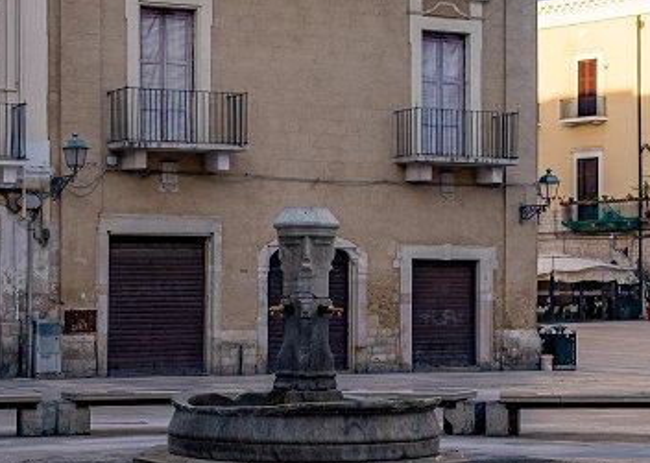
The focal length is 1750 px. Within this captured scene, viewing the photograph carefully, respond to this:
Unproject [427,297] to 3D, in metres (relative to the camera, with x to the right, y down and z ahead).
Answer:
(1.89, 1.23, 32.36)

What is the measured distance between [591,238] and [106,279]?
37.2 metres

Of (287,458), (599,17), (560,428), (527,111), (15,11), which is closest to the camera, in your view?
(287,458)

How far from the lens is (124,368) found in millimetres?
28963

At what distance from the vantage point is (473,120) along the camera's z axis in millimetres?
32427

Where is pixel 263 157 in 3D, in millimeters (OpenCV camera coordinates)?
(-1074, -1283, 30331)

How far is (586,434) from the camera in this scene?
1835 centimetres

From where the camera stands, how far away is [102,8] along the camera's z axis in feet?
93.9

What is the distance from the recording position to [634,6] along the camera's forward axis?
6148 cm

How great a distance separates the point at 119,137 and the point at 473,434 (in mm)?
12087

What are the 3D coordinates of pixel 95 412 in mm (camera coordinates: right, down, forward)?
(-2885, 2270, 21965)

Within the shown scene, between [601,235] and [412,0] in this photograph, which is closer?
[412,0]

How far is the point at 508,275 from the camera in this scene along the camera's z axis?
1300 inches

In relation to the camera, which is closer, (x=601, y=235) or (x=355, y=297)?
(x=355, y=297)

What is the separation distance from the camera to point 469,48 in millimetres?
32648

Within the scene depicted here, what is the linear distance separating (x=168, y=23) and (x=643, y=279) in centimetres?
3561

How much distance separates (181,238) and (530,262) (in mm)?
7384

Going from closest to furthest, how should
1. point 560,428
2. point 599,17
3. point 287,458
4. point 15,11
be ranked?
point 287,458 < point 560,428 < point 15,11 < point 599,17

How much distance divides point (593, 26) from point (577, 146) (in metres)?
4.48

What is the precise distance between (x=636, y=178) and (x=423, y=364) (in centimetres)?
3157

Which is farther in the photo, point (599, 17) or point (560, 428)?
point (599, 17)

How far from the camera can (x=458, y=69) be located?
32.7 meters

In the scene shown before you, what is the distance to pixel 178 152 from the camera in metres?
29.1
